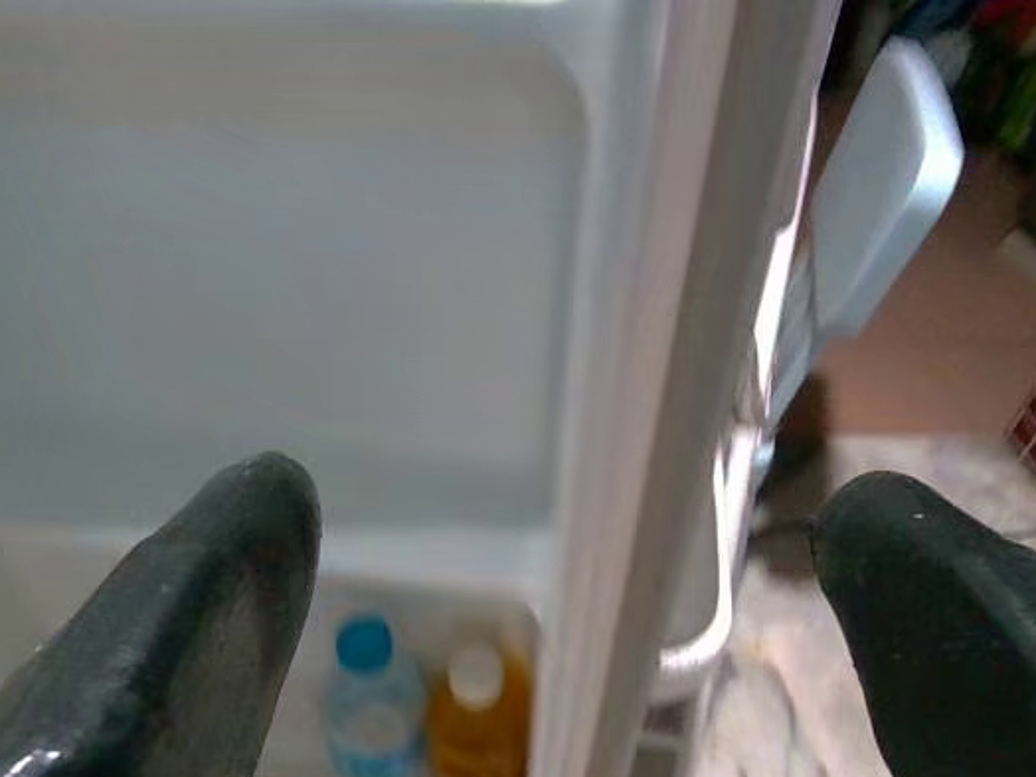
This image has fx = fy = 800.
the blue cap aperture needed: 3.0 centimetres
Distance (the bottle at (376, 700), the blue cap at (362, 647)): 3.8 centimetres
